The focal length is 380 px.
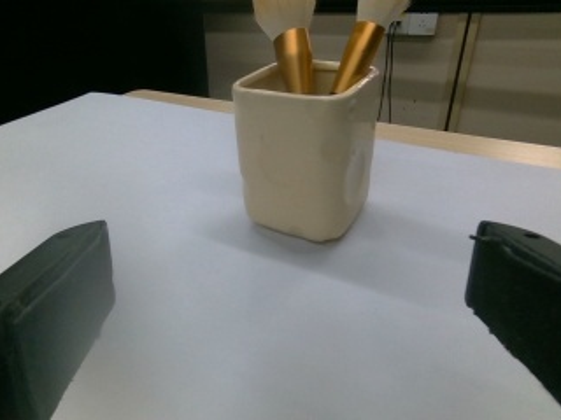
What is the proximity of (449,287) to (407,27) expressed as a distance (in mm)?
1317

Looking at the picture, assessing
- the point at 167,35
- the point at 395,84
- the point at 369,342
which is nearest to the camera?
the point at 369,342

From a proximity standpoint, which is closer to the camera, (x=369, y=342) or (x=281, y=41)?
(x=369, y=342)

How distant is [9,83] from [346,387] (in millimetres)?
1082

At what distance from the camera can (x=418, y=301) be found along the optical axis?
0.230 meters

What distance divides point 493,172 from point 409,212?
0.108m

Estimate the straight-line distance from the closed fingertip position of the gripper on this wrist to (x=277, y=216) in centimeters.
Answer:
16.3

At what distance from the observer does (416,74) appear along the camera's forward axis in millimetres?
1399

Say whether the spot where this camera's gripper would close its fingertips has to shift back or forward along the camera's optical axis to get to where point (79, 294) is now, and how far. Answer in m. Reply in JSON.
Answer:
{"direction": "back", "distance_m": 0.042}

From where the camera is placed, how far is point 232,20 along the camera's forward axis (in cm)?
159.3

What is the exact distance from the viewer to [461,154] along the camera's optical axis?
387 millimetres

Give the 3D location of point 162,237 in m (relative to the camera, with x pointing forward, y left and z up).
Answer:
(0.292, 0.093, -0.021)

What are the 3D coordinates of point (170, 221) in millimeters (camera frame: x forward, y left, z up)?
(310, 91, -9)

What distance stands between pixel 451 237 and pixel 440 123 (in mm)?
1320

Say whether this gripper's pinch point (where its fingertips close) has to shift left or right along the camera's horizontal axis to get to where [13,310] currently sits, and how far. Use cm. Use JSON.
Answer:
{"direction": "left", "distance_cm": 4.1}

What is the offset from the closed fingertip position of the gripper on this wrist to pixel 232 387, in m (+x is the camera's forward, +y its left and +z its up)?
(0.075, 0.025, -0.082)

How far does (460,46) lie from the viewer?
4.257 feet

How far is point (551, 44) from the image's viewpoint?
118.5 centimetres

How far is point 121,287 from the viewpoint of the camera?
0.813 feet

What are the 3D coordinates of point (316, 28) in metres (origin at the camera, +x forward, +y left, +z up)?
(1.470, -0.137, 0.698)

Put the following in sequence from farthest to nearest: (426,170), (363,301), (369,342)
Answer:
1. (426,170)
2. (363,301)
3. (369,342)

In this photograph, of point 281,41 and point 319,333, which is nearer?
point 319,333

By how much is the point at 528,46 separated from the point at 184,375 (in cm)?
143.0

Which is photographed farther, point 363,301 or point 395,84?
point 395,84

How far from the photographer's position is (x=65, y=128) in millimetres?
505

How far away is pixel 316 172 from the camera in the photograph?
0.787 feet

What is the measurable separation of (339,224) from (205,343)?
11.9 centimetres
